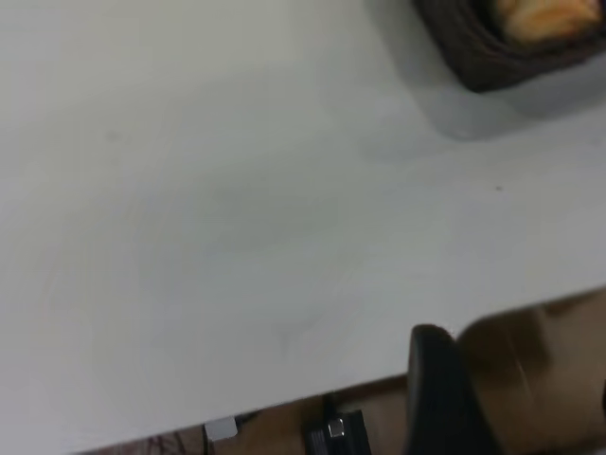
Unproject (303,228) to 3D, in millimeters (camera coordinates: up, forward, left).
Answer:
(5, 441, 4)

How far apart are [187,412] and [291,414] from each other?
2.707 feet

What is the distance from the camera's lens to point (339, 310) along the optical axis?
0.423 meters

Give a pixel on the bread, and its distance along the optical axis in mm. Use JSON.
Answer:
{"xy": [544, 16], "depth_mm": 398}

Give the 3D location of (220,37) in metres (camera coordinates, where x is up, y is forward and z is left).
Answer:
(0.166, 0.490, 0.075)

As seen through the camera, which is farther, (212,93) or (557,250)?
(212,93)

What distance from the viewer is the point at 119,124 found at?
46.8 cm

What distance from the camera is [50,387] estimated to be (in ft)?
1.349

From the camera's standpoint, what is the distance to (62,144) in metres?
0.464

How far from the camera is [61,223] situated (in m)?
0.446

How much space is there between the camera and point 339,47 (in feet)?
1.591

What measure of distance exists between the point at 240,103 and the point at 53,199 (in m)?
0.164

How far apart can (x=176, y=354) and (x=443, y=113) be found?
0.277 meters

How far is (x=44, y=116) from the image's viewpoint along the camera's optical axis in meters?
0.471

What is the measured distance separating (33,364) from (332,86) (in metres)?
0.309

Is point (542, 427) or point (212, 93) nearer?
point (212, 93)

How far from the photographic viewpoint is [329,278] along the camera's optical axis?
16.92 inches

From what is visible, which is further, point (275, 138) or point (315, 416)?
point (315, 416)
